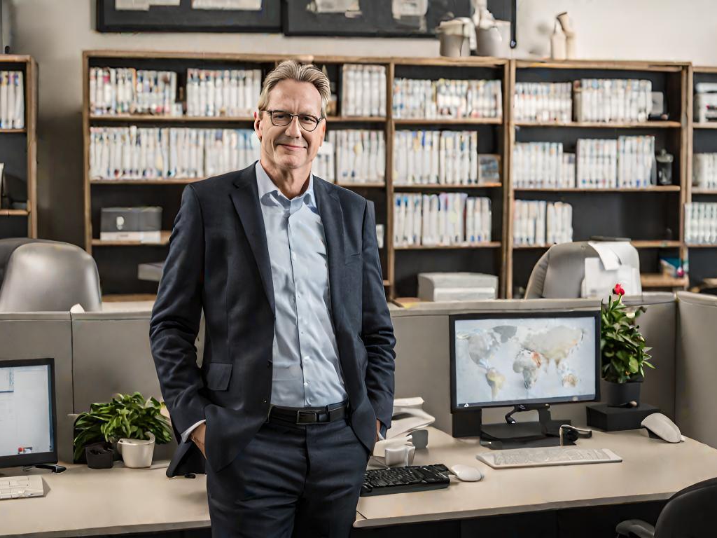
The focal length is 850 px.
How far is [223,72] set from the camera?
463cm

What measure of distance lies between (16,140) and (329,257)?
346 cm

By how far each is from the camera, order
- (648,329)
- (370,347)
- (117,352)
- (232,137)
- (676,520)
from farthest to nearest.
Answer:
1. (232,137)
2. (648,329)
3. (117,352)
4. (370,347)
5. (676,520)

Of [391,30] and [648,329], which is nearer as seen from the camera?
[648,329]

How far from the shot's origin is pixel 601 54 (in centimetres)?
535

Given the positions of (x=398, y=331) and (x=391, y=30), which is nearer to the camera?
(x=398, y=331)

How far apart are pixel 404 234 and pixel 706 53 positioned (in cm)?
236

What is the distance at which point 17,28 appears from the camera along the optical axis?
4654 millimetres

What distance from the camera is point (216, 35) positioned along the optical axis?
4.84 meters

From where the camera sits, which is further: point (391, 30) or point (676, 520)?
point (391, 30)

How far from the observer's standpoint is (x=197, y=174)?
15.2 ft

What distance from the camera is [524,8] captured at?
5235 mm

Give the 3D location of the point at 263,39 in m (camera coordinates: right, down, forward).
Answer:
(-0.55, -1.33, 4.89)

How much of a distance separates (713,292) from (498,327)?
345 centimetres

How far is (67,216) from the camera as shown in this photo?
4.75 metres

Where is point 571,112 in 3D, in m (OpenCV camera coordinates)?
(1.27, -0.94, 5.12)

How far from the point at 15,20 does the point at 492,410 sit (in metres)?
3.57

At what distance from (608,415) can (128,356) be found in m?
1.46

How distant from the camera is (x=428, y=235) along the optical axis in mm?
4932

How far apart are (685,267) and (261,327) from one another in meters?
4.16

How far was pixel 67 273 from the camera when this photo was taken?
293cm

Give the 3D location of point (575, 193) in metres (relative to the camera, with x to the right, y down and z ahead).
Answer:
(1.36, -0.47, 5.36)

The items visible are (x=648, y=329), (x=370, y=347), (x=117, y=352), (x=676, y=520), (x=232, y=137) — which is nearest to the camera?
(x=676, y=520)
